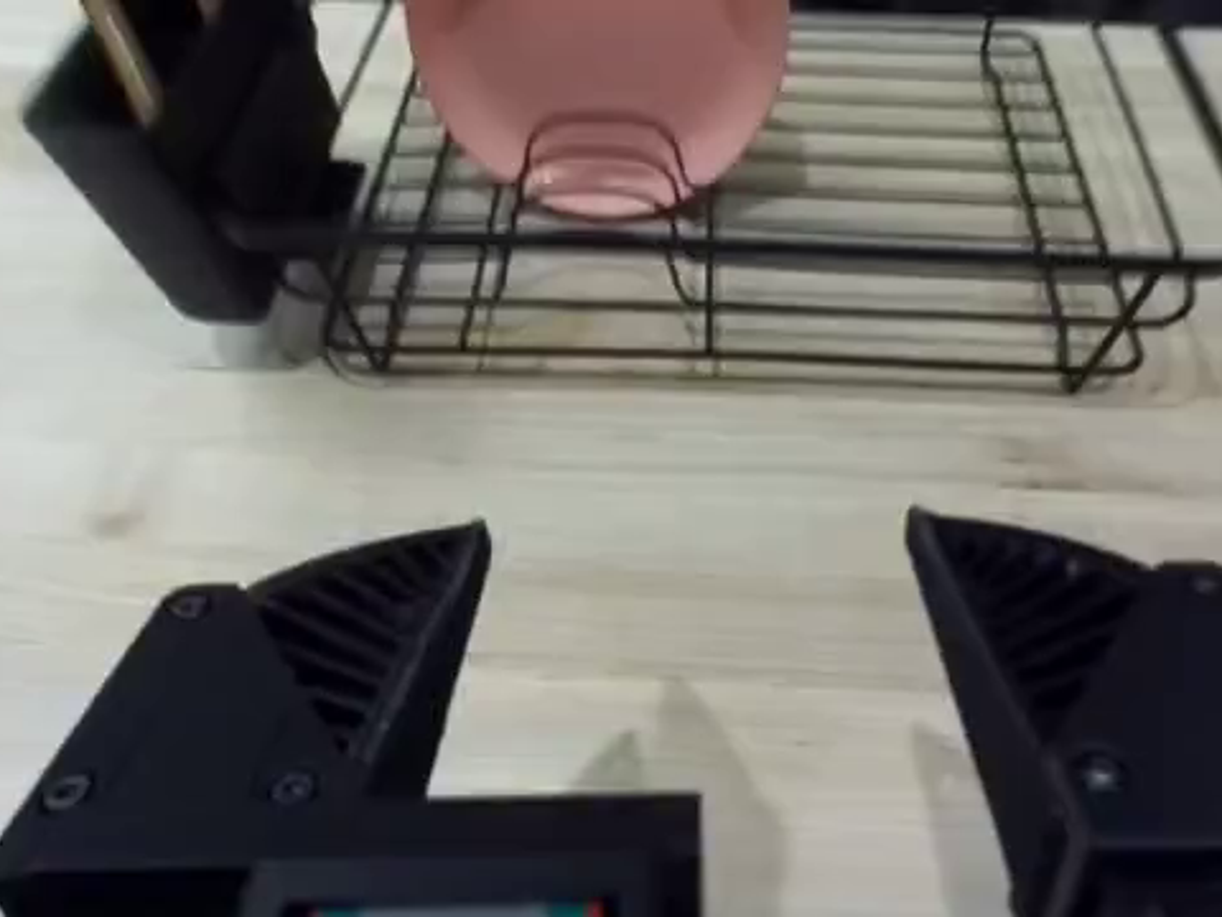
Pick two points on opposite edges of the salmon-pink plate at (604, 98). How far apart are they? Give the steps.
Real size ≈ 16.0 cm
Edge pixels: (436, 109), (767, 109)
Size in pixels = 767 - 436 = 331 px
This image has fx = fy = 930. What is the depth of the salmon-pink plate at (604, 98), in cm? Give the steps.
Depth = focal length * real size / size in pixels = 930 * 16.0 / 331 = 45.0 cm
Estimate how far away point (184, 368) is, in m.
0.430
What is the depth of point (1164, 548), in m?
0.379
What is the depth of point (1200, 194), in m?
0.506
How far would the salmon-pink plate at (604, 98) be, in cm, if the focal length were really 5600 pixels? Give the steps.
Depth = focal length * real size / size in pixels = 5600 * 16.0 / 331 = 270.7 cm
